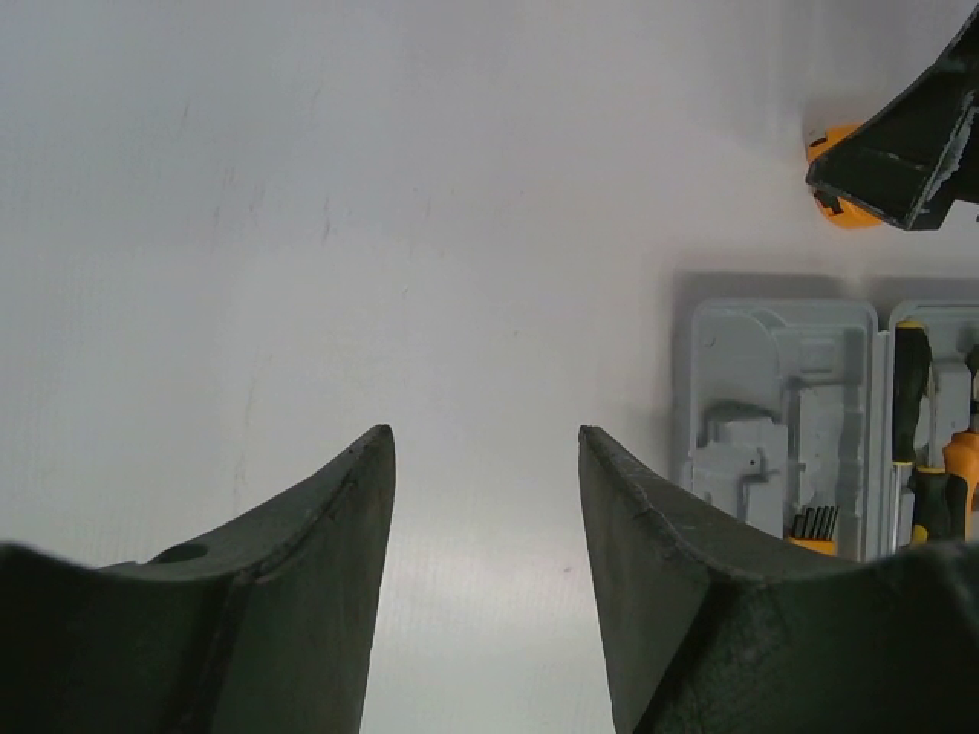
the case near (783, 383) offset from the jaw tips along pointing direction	13 centimeters.
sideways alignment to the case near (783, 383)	Right by 17 centimeters.
